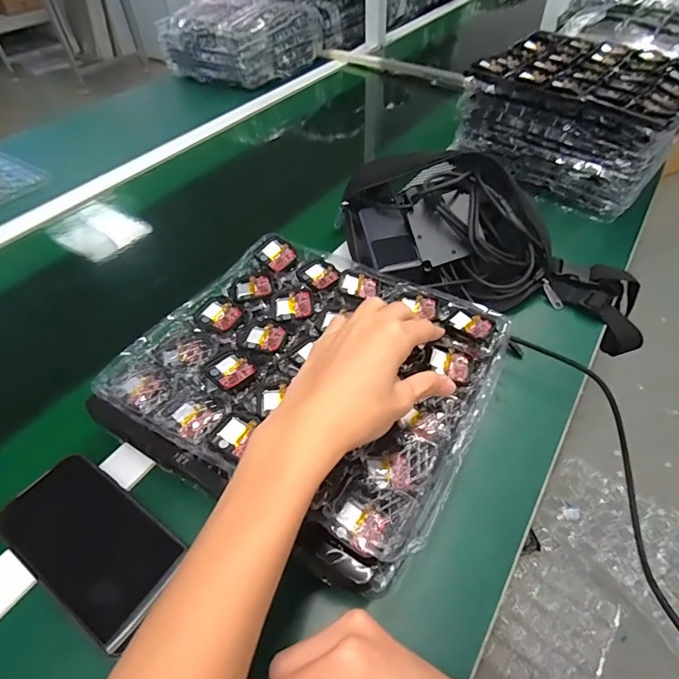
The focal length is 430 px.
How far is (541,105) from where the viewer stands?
2.034 feet

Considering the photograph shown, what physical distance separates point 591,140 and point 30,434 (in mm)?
777

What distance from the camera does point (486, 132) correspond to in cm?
67.4

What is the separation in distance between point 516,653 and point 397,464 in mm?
809

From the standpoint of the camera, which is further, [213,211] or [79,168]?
[79,168]

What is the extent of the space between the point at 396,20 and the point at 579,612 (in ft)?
5.33

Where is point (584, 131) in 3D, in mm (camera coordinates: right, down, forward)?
(339, -284, 595)

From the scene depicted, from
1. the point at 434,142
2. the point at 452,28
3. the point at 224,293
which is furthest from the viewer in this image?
the point at 452,28

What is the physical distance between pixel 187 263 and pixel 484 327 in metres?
1.58

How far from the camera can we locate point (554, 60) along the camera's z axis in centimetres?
66.7

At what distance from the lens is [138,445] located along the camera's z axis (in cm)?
35.8

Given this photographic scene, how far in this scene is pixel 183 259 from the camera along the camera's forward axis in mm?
1773

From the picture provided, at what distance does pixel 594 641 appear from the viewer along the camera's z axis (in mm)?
832

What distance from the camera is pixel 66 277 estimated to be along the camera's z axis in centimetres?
156.3

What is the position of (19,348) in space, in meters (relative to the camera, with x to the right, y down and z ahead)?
(-0.974, 0.034, 1.355)

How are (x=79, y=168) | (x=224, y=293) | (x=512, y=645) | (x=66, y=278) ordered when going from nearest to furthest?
(x=224, y=293) < (x=512, y=645) < (x=66, y=278) < (x=79, y=168)

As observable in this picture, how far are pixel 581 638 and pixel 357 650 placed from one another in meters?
0.92

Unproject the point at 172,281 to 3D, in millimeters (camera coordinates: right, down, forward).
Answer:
(-677, -230, 1800)

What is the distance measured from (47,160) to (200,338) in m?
2.24

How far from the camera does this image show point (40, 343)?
1415mm

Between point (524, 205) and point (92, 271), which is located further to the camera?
point (92, 271)

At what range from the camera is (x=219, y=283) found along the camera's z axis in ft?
1.55

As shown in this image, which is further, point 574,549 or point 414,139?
point 414,139
